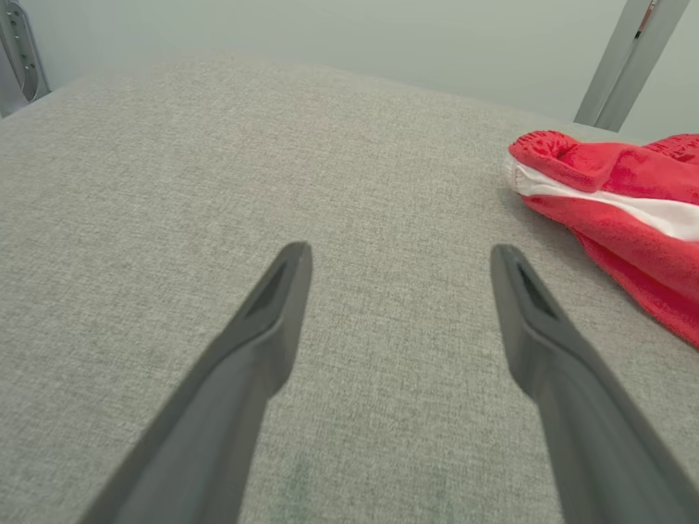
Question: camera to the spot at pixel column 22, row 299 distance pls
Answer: Around 19.8 centimetres.

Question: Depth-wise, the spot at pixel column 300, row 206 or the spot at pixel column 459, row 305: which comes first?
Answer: The spot at pixel column 459, row 305.

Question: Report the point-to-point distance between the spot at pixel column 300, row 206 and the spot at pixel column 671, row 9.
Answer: Around 62.6 centimetres.

